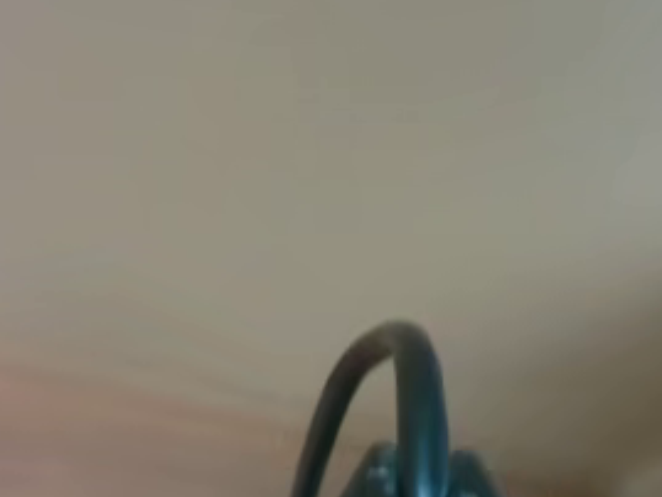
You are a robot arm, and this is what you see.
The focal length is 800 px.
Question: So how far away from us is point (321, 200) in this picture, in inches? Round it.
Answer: 25

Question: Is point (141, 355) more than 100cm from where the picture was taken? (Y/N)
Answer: N

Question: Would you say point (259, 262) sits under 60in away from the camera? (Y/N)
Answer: Y

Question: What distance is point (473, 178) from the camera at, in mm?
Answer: 648

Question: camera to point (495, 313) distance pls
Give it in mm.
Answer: 780

